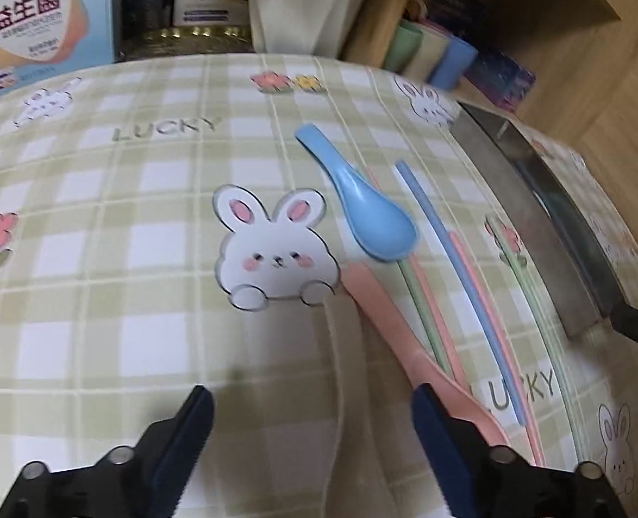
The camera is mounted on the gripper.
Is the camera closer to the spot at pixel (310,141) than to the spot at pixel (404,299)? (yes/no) No
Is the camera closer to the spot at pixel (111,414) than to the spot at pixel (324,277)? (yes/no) Yes
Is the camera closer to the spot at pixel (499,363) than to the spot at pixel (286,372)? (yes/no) No
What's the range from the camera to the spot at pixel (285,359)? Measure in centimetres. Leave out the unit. 15.8
